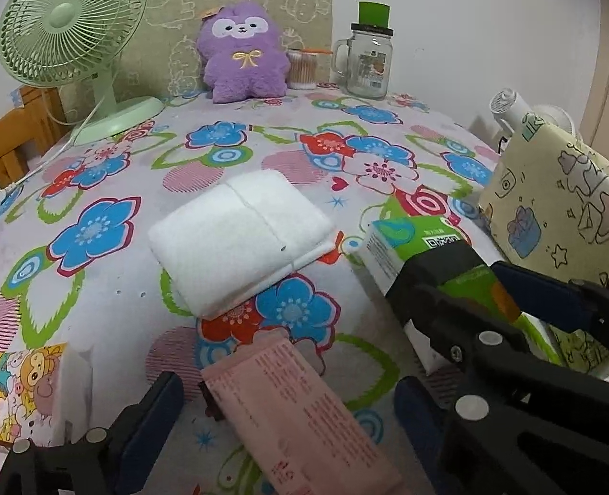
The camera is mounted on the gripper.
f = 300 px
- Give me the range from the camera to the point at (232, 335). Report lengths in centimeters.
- 12.8 cm.
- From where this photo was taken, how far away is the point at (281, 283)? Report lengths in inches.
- 6.0 in.
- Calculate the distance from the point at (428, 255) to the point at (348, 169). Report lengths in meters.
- 0.147 m.
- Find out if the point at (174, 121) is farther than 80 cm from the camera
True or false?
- False.
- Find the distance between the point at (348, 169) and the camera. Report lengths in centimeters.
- 24.9 cm.
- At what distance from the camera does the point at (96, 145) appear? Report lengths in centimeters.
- 32.6 cm.
